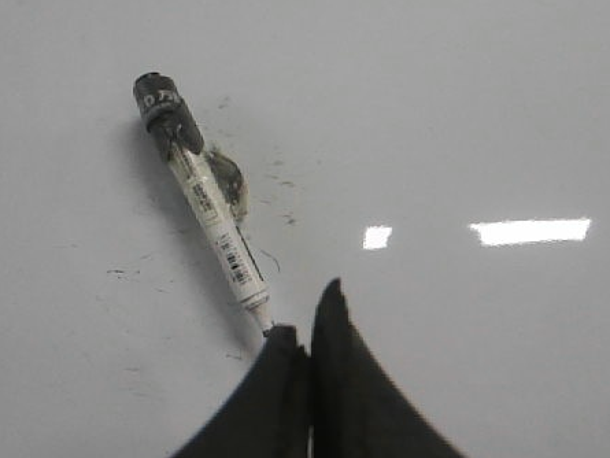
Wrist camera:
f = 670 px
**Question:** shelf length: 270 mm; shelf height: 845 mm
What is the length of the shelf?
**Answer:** 270 mm

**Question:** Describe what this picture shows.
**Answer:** A white marker with a dark, smudged end lies on a shiny pale surface with dark marks around it, and the dark tips of a gripper are at the bottom.

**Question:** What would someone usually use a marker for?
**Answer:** It is used for writing or drawing.

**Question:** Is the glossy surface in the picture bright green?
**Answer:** No, it's pale grey.

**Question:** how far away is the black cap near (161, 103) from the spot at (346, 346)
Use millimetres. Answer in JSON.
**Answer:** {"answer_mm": 221}

